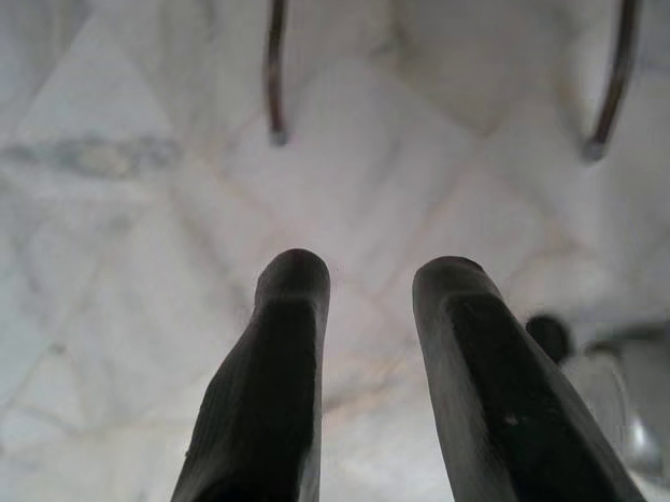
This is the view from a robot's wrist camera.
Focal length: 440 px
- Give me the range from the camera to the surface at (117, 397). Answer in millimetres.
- Around 699 millimetres.
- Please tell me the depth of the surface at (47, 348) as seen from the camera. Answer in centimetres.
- Estimated at 73.2 centimetres.
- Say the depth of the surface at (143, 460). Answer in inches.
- 27.1 inches, roughly.
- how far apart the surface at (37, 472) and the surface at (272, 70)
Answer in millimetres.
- They're about 756 millimetres apart.
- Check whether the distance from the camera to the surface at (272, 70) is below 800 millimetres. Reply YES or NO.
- YES
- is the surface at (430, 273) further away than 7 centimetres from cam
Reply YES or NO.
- YES
